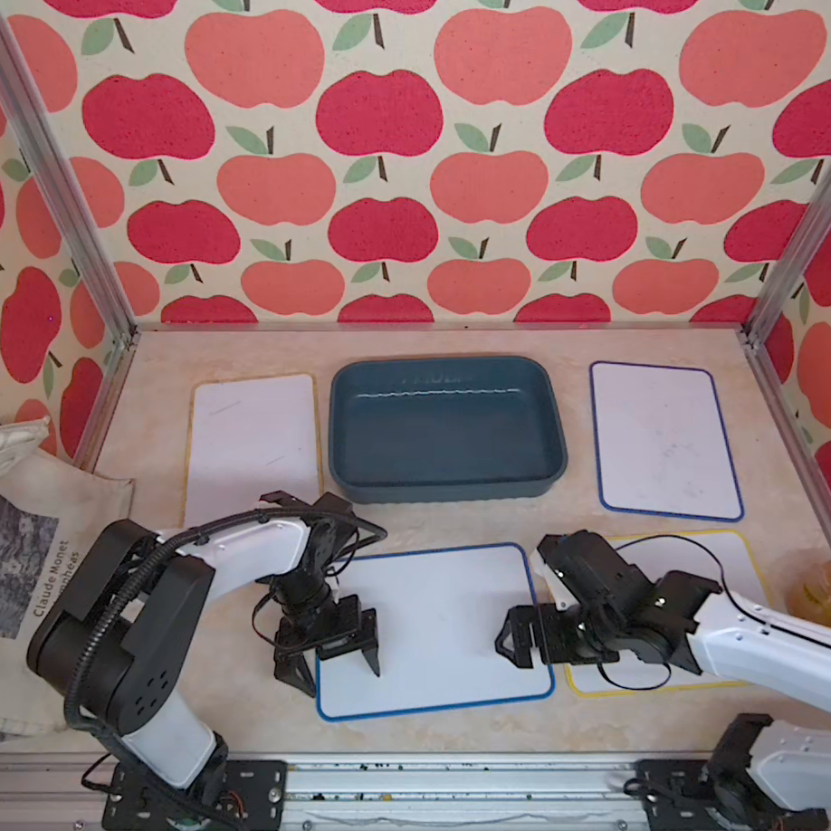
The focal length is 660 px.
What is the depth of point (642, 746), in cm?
78.7
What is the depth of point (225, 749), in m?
0.680
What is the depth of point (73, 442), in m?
1.124
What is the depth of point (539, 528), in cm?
97.5
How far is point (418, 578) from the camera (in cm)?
91.6
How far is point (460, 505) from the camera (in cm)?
99.3
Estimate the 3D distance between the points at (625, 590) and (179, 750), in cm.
44.7
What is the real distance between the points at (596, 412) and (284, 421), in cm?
51.9
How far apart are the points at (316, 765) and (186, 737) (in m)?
0.239
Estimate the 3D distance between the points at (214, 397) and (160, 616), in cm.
69.4
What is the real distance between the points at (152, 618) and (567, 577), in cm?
40.9
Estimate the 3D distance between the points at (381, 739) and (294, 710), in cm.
11.3
